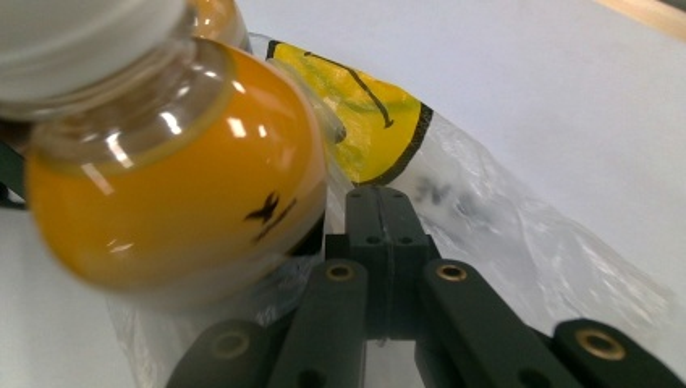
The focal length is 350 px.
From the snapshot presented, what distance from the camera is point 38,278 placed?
21.2 cm

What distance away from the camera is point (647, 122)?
21.0 centimetres

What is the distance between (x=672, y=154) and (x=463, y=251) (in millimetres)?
136

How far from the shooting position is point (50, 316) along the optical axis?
19.7 cm

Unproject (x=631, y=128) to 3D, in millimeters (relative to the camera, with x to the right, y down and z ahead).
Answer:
(175, -40, 210)

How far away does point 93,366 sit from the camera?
0.18m

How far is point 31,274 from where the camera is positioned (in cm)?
21.4

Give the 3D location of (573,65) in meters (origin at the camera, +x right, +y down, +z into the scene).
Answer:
(0.162, -0.091, 0.244)

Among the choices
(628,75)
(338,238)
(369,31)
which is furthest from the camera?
(369,31)

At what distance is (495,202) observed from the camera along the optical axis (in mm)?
190

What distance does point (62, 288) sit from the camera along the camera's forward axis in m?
0.21

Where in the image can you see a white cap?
(81, 37)

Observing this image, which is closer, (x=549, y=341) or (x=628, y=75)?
(x=549, y=341)

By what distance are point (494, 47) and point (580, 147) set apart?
0.345ft

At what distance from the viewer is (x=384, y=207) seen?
0.333ft

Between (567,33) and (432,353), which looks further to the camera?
(567,33)

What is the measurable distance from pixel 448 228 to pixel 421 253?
10.9 centimetres

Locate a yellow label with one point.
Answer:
(368, 122)

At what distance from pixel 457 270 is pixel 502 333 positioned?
0.02 metres
